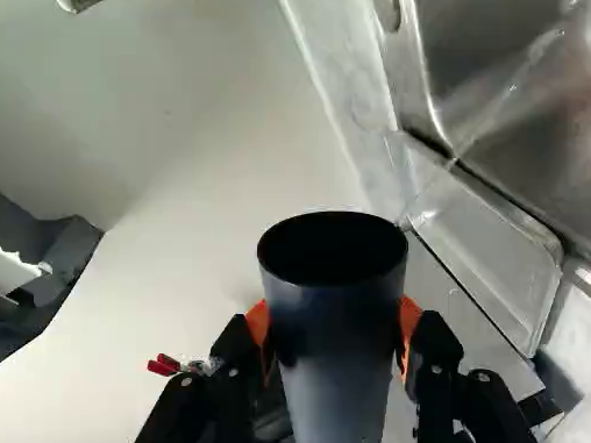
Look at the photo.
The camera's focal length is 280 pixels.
**What's the depth of point (x=355, y=40) in this frame, in centimetres?**
Roughly 39.6 cm from the viewpoint.

**What's the depth of point (x=264, y=137) in this frame, in centimetres?**
Roughly 47.8 cm from the viewpoint.

**What's the depth of point (x=49, y=398) in this frame, in centimetres?**
Roughly 74.2 cm from the viewpoint.

**What's the depth of point (x=583, y=187) in this frame, in centimetres?**
Roughly 21.2 cm from the viewpoint.

**What's the depth of point (x=72, y=102) in this frame, in centimetres?**
Roughly 41.6 cm from the viewpoint.

**What's the depth of point (x=330, y=184) in this frame, in centimetres?**
Roughly 54.1 cm from the viewpoint.

**Tell me the distance from the viewpoint to point (x=319, y=2). Give it in centimetres.**
The camera is 37.3 cm from point (x=319, y=2).

